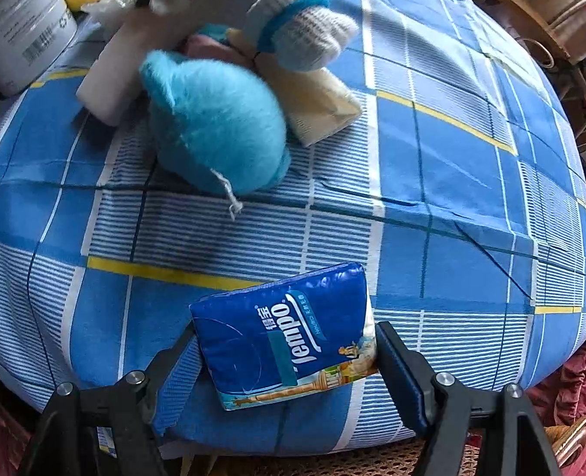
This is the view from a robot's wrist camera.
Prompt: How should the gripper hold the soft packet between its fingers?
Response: Gently, without squeezing hard.

Prompt: Looking at this photo, what's the depth of the blue Tempo tissue pack at column 282, row 334? Round it. Spell it out.
Response: ten centimetres

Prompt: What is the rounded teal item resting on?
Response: It is resting on the blue checked cloth.

Prompt: How far do you reckon the point at column 213, row 126 is from the blue checked cloth at column 468, row 165? Round it. Spell it out.
Response: nineteen centimetres

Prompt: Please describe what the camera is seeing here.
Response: A shiny blue packet sits between two black gripper fingers over a checked cloth in blue, white and yellow. Further back on the cloth is a small heap of things, including a rounded teal fabric item. Part of a white container shows in the top left corner.

Prompt: Assess if the spot at pixel column 311, row 388 is at a larger distance from the camera than the blue checked cloth at column 468, row 165.
Response: no

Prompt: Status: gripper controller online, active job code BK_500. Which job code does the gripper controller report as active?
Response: The active job code is BK_500.

